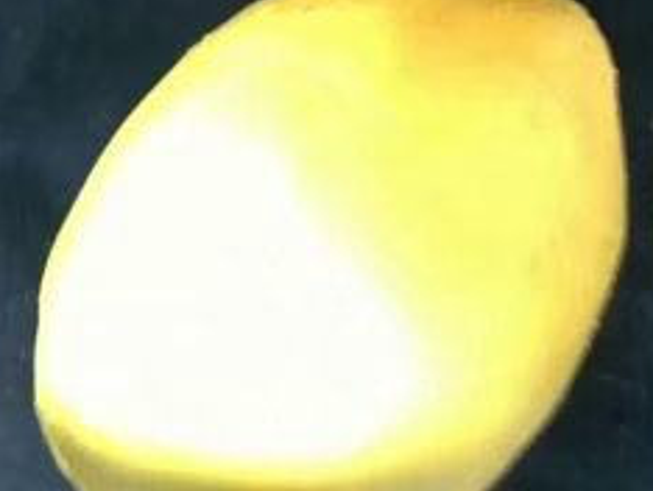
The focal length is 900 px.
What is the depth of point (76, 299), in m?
0.092
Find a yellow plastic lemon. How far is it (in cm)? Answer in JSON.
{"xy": [339, 244], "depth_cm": 8.3}
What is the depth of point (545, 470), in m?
0.174
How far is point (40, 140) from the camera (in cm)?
14.0
